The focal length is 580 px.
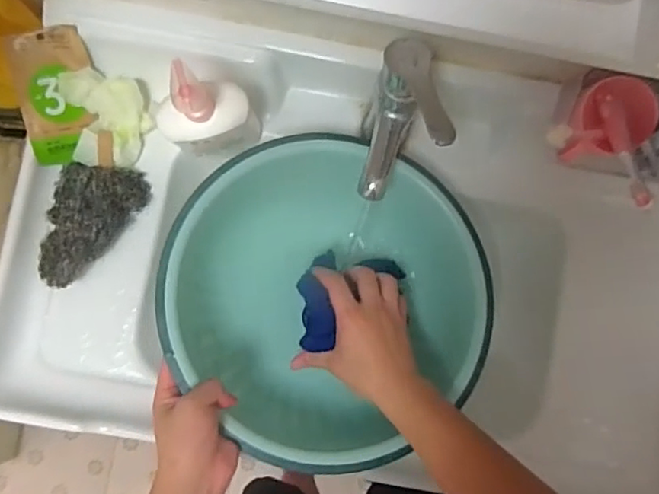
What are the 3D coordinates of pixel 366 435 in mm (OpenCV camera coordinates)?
(41, 205, 632)

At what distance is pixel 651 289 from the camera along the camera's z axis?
26.41 inches

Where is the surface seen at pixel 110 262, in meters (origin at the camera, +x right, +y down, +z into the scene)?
(-0.258, 0.019, 0.684)

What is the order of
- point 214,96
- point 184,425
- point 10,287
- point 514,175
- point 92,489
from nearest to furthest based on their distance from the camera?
point 184,425 < point 214,96 < point 10,287 < point 514,175 < point 92,489

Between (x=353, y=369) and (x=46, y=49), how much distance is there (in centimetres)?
50.1

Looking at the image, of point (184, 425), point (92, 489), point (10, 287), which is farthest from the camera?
point (92, 489)

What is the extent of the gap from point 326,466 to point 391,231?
0.941 feet

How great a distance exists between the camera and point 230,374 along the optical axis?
0.649 meters

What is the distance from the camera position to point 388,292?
61.9 cm

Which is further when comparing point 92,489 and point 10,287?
point 92,489

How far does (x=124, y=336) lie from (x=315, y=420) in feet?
0.787

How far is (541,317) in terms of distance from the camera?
0.731 metres

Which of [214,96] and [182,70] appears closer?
[182,70]

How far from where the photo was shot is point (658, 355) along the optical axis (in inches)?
26.23

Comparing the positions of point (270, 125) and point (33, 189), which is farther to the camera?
point (270, 125)

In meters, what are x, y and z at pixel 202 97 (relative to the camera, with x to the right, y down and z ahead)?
(-0.117, -0.138, 0.535)

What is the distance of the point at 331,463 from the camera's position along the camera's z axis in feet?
1.848

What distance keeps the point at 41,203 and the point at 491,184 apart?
541 mm

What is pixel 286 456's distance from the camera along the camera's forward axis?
0.563 meters

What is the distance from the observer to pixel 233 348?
660mm

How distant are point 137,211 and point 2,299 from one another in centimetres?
17.4

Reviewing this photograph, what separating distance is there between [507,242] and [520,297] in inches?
2.84

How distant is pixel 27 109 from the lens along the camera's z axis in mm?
662
